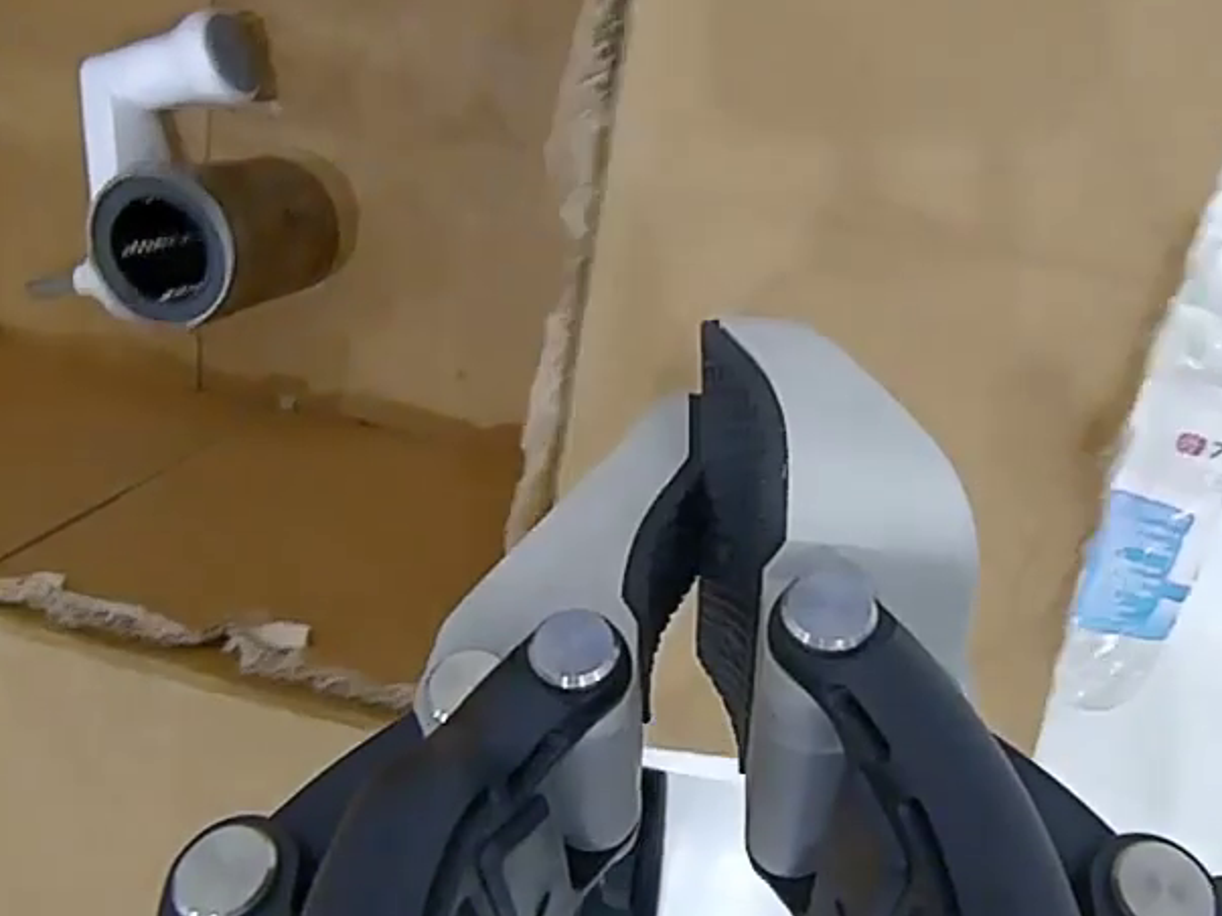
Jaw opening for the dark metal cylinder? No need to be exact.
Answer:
5 cm or so.
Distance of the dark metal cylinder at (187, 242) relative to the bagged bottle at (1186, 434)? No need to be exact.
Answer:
Estimated: 33 cm.
